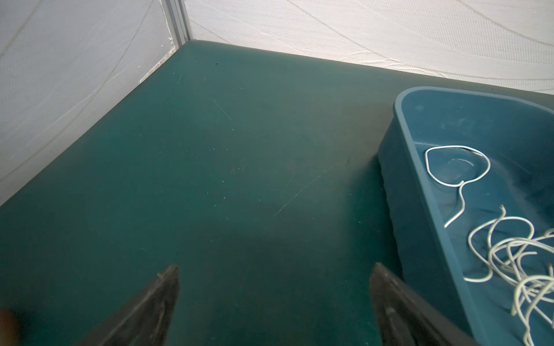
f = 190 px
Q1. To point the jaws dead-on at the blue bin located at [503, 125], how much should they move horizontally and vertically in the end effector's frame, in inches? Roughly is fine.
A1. Move 9 inches to the right and 1 inch up to align with the blue bin located at [503, 125].

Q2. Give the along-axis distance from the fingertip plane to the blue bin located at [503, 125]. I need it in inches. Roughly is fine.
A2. Still 5 inches.

